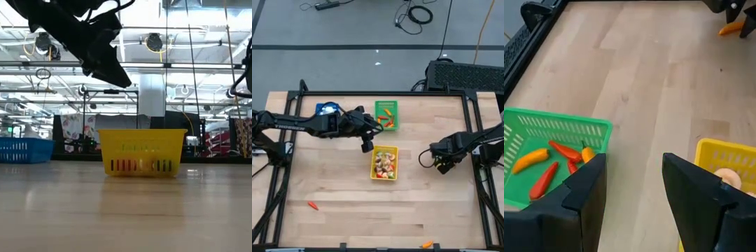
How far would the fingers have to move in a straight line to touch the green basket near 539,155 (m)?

0.215 m

